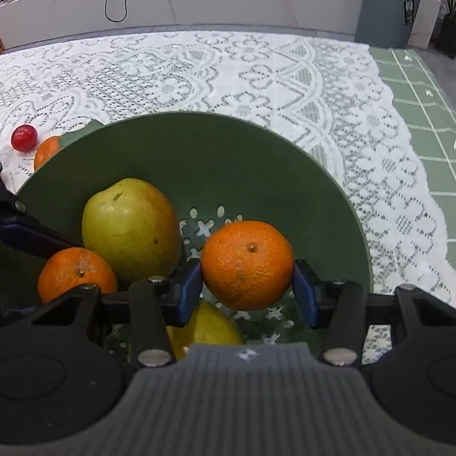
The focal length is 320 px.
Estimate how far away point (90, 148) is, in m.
0.18
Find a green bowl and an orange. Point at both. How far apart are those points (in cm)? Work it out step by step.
Green bowl: at (221, 168), depth ≈ 21.1 cm
Orange: at (247, 258), depth ≈ 13.4 cm
Offset in the image plane ≈ 4.7 cm
Depth offset = 21.1 − 13.4 = 7.7 cm
Distance = √(offset in the image plane² + depth offset²) = √(4.7² + 7.7²) = 9.0 cm
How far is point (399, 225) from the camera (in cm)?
24.4
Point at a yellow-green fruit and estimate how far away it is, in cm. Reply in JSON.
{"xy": [129, 224], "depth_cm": 17.1}
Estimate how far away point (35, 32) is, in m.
1.36
